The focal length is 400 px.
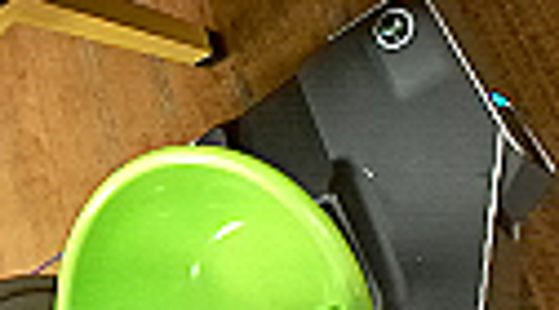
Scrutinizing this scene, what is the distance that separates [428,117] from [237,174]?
40.5cm

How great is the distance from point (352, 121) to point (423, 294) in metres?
0.244

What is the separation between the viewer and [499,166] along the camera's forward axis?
1.459 ft

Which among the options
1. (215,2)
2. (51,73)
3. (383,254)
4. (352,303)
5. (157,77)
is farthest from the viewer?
(51,73)

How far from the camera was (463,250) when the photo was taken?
465 millimetres

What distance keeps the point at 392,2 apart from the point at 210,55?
1.998ft

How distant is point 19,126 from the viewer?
1.831 metres

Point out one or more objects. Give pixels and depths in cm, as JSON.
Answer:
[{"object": "green bowl", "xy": [206, 263], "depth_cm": 17.7}]

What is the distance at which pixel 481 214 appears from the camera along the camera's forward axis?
45.4 centimetres

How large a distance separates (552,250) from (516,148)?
351mm

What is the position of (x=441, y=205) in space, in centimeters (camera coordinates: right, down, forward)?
(19.6, 6.2, 48.2)

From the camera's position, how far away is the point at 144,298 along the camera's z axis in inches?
6.41

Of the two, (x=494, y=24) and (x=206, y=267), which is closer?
(x=206, y=267)

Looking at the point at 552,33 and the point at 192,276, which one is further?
the point at 552,33

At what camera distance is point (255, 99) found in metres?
1.039

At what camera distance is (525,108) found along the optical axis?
69.1cm

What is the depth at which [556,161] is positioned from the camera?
670mm

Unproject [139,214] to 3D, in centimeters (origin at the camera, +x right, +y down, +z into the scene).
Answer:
(-5.4, 2.3, 15.8)
